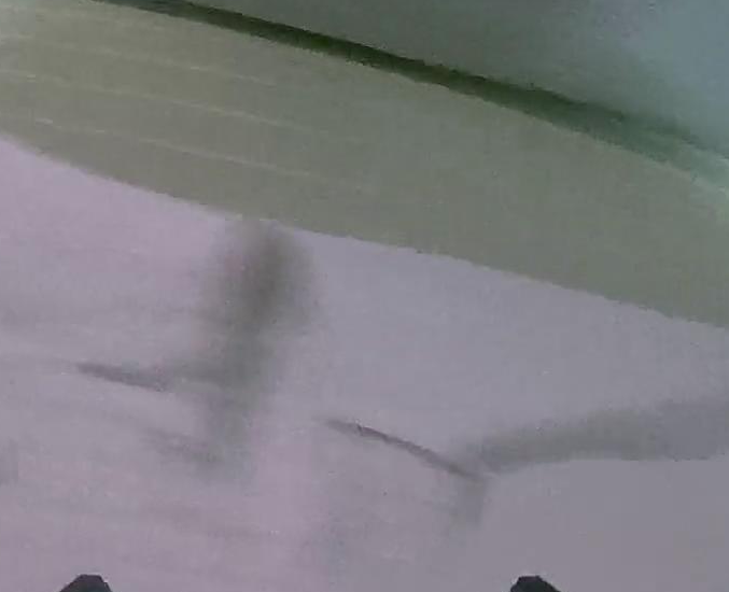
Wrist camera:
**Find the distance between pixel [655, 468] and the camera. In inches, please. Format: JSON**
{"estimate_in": 13.1}

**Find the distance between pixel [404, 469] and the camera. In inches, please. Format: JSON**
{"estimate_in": 11.9}

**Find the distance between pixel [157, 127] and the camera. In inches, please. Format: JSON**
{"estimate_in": 16.9}

